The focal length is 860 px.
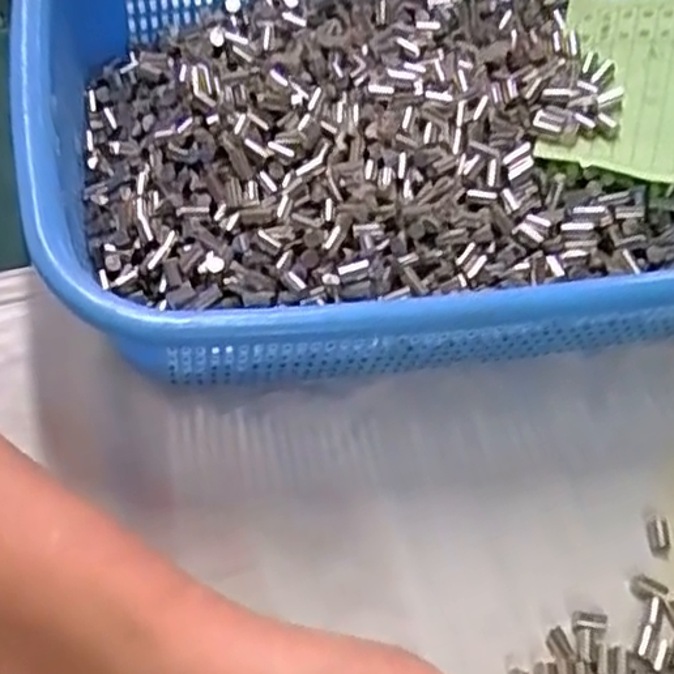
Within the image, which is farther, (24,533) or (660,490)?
(660,490)

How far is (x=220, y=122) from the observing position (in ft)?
1.07

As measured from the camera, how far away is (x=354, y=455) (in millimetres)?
313

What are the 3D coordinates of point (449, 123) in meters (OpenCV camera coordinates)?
(0.040, -0.078, 0.346)

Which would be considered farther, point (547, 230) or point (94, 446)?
point (547, 230)

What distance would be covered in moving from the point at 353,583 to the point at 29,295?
0.549 ft

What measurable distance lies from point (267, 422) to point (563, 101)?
17.0cm

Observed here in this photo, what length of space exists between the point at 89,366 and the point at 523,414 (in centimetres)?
16.3

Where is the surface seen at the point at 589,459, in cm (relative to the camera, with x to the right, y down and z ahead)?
(9.1, 4.6, 32.6)

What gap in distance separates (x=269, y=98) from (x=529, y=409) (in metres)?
0.15

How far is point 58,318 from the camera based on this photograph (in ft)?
1.07

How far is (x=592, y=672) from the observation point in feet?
0.93

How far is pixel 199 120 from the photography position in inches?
13.05

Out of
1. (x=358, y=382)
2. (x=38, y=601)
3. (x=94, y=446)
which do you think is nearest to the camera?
(x=38, y=601)

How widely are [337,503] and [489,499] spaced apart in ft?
0.18

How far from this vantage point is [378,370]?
0.32 meters

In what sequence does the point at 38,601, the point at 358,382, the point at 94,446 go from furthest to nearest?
the point at 358,382 > the point at 94,446 > the point at 38,601

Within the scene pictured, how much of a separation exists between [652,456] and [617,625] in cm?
6.7

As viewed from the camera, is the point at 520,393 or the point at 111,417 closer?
the point at 111,417

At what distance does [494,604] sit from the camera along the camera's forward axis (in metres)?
0.29

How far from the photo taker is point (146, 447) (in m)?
0.30

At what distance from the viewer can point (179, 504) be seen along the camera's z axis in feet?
0.96

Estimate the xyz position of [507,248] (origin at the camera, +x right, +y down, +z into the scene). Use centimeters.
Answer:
(6.0, -3.0, 32.7)
